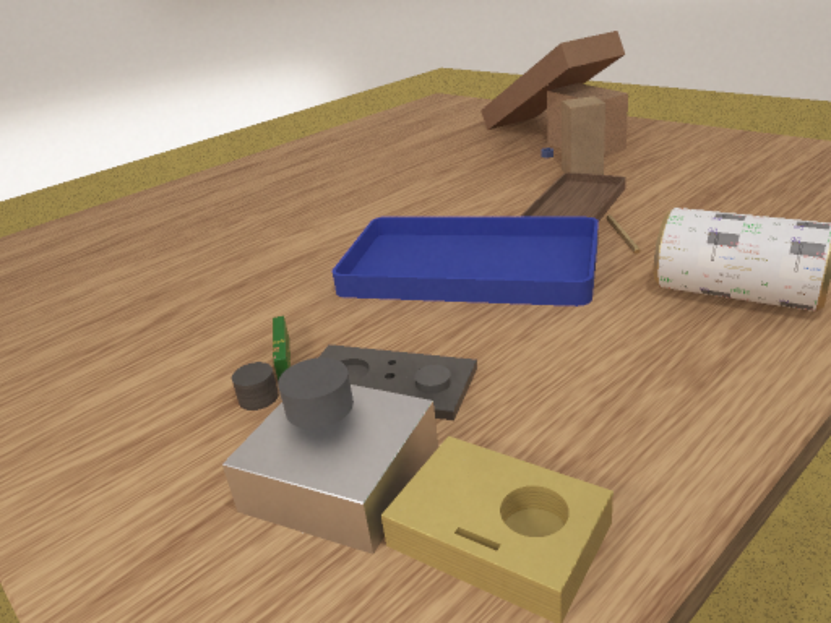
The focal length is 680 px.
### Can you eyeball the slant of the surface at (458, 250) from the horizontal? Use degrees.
0

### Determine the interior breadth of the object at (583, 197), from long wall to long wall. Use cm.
7

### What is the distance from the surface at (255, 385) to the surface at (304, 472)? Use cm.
12

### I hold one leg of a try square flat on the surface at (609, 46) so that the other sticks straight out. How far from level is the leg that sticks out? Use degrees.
30

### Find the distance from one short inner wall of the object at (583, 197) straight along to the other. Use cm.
13

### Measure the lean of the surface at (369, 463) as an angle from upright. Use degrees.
90

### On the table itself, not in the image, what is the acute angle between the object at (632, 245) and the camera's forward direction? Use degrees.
0

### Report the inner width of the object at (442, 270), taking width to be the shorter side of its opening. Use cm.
13

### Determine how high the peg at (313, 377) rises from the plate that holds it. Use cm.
2

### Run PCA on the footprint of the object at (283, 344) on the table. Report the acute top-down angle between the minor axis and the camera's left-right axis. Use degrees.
7

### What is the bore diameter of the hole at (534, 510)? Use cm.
3

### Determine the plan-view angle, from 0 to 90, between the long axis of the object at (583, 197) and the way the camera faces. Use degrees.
34

